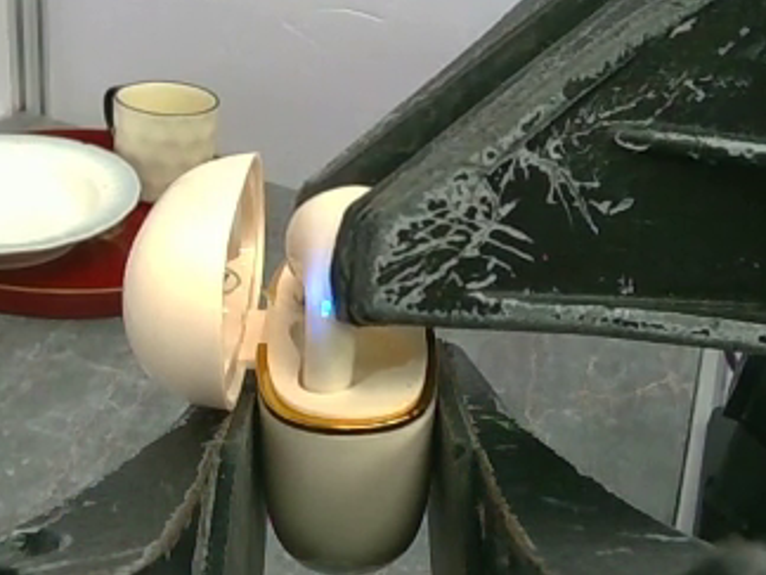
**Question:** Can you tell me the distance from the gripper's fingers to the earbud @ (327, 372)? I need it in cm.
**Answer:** 3.9

